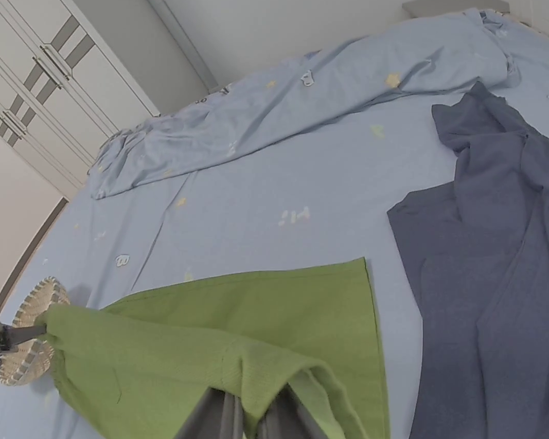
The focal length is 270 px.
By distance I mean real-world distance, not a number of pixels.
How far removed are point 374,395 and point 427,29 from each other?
2.415 feet

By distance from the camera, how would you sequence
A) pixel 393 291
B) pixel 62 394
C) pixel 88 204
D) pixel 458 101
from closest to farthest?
pixel 393 291, pixel 62 394, pixel 458 101, pixel 88 204

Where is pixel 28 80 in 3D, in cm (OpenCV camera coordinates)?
(-139.3, -84.9, 106.3)

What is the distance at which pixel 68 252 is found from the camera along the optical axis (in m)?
0.729

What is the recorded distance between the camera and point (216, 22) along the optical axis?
4.161ft

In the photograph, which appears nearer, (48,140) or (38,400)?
(38,400)

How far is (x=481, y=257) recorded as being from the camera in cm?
24.6

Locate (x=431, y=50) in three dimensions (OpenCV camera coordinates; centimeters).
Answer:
(33.2, -35.2, 46.7)

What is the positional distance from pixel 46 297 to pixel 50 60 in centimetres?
127.5

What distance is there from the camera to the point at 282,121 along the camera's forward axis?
580 millimetres

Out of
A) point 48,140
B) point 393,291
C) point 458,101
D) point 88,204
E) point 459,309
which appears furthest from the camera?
point 48,140

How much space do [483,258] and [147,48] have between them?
5.125ft

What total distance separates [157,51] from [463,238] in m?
1.558

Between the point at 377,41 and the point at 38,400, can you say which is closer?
the point at 38,400

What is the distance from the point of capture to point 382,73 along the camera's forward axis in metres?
0.511

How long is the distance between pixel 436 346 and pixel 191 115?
92.3 cm

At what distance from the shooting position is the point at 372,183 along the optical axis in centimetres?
39.4

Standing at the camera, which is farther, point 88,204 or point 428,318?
point 88,204

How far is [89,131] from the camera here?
4.461 feet

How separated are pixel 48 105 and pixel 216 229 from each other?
161.8 centimetres

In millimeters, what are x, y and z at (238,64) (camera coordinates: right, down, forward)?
(-193, -928, 1466)

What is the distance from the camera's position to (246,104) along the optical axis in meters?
0.675

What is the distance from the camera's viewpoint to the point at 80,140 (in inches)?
55.98
